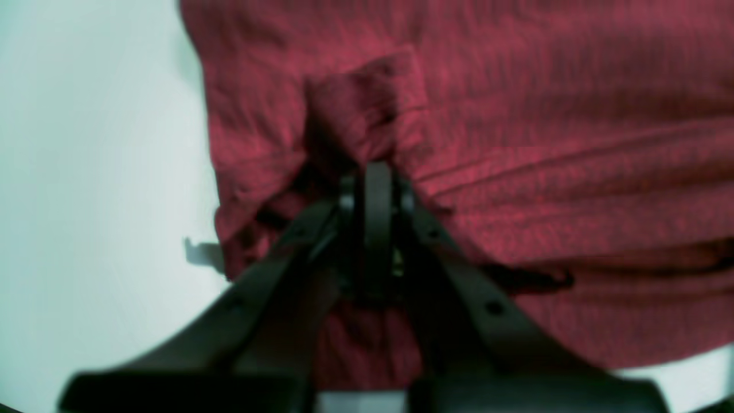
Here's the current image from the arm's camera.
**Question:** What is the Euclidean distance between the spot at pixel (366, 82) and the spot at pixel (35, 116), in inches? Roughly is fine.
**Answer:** Close to 8 in.

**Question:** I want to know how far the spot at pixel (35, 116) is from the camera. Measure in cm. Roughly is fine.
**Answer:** About 17 cm from the camera.

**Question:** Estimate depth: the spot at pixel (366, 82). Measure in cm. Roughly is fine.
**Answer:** It's about 12 cm away.

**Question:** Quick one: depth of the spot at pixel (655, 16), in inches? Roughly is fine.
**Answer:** 5 in or so.

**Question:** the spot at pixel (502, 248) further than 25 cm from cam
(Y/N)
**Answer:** N

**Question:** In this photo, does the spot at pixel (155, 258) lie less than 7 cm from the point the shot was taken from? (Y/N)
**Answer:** N

